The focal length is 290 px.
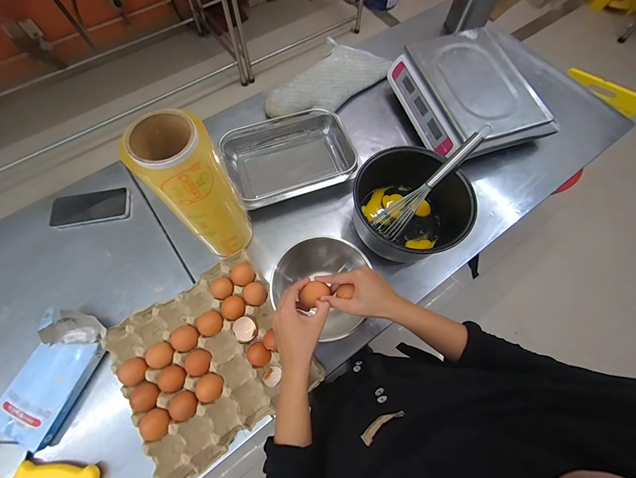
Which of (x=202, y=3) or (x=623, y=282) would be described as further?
(x=202, y=3)

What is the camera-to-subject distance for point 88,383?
20.86 inches

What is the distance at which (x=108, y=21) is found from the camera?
6.010ft

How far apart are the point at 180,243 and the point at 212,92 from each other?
1874 millimetres

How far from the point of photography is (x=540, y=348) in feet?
5.153

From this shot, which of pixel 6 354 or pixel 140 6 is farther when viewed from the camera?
pixel 140 6

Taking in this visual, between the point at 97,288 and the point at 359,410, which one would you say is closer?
the point at 359,410

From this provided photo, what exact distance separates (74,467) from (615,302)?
2.250m

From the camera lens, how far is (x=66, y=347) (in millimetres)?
510

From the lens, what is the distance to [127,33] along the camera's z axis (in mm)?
1937

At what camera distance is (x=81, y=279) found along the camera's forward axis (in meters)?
0.613

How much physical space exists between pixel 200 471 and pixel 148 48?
2.608 m

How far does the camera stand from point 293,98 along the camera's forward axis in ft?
2.481

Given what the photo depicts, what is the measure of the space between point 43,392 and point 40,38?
2.309 metres

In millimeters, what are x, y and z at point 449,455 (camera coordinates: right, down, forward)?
(96, 158, 209)

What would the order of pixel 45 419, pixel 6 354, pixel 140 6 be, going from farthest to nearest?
pixel 140 6 → pixel 6 354 → pixel 45 419

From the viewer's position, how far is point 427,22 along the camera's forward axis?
1.443m

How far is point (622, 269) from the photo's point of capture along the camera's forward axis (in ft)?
4.846

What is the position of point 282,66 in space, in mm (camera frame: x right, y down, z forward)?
(-252, -1229, 2041)

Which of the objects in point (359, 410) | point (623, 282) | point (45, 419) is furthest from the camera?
point (623, 282)

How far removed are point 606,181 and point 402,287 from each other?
1.258 m

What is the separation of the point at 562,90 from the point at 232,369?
116.4 centimetres

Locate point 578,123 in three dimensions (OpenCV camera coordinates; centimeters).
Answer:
(76.5, -34.0, 83.9)
